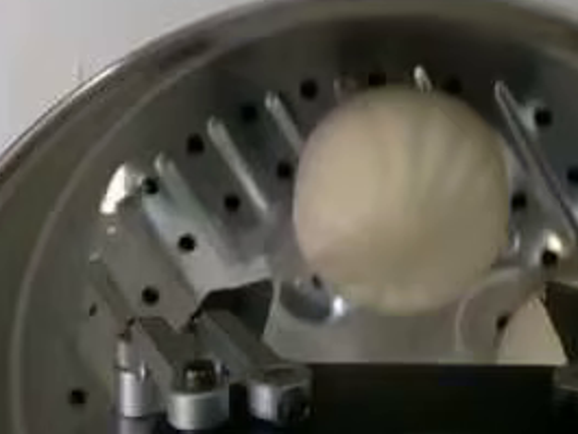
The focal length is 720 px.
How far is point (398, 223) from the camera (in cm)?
22.1
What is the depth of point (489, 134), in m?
0.24
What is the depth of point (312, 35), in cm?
25.2
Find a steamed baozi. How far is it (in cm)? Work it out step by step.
Location: (402, 197)
Edge pixels: (402, 83), (402, 315)
Apparent size = 315 − 83 = 232 px
True size ≈ 7.7 cm
Depth = focal length × true size ÷ apparent size = 720 × 7.7 ÷ 232 = 23.9 cm
